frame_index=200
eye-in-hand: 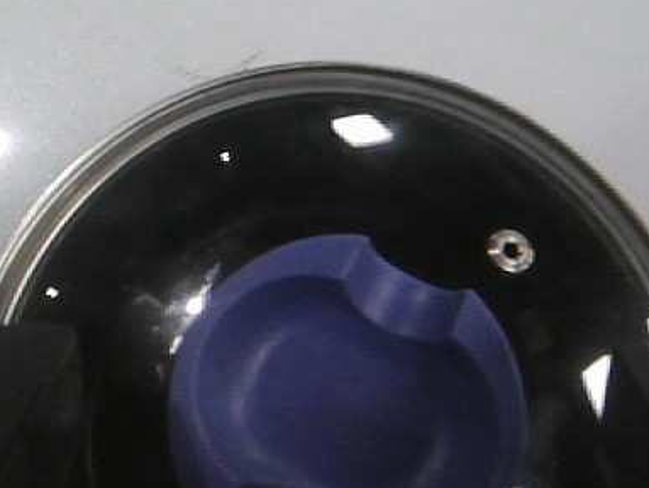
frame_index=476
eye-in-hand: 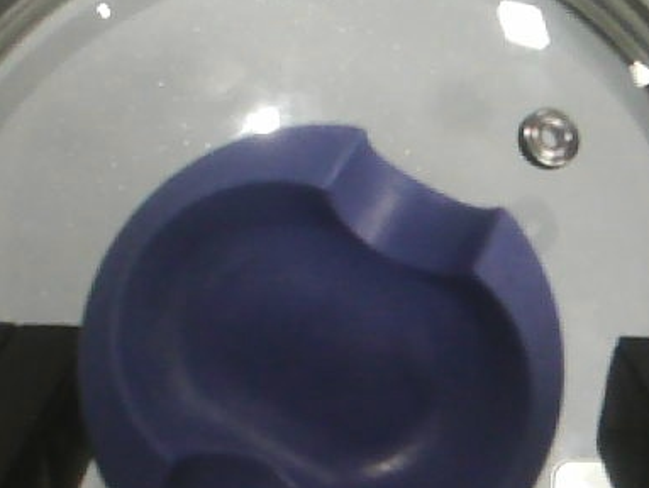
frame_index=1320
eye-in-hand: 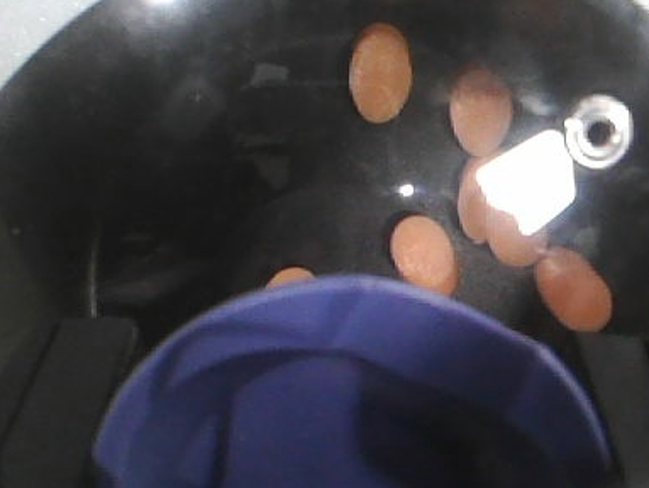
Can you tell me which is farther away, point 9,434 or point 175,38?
Point 175,38.

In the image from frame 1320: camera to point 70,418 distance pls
About 8.7 cm.

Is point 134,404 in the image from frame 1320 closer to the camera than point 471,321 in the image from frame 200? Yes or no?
Yes.

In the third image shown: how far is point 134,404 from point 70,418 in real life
About 0.7 cm.

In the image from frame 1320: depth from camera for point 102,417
About 8.9 cm.

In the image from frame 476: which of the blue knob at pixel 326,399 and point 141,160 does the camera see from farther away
Point 141,160.

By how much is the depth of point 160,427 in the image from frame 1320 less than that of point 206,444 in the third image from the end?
4.8 cm.

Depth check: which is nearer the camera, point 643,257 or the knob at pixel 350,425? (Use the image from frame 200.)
The knob at pixel 350,425.

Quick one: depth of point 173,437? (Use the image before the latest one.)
About 10.3 cm.

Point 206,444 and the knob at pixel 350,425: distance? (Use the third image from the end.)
About 2.4 cm.

